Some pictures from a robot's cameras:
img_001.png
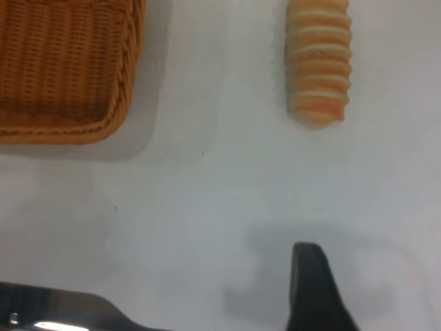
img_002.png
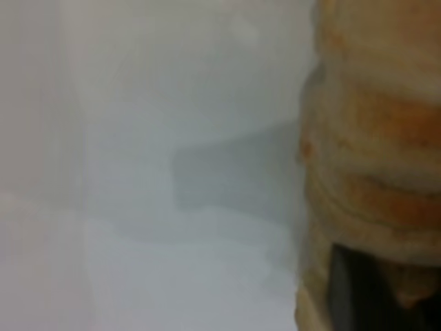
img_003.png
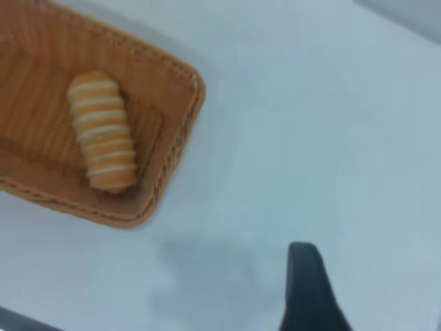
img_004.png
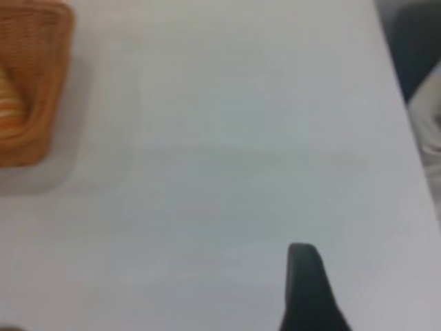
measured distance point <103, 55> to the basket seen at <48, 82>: 160 millimeters
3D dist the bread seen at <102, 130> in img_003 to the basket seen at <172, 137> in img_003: 83 millimeters
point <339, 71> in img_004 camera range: 580 millimeters
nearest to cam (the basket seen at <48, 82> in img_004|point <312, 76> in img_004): the basket seen at <48, 82> in img_004
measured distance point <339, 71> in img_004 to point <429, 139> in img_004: 161 millimeters
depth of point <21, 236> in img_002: 149 millimeters
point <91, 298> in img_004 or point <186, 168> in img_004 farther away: point <186, 168> in img_004
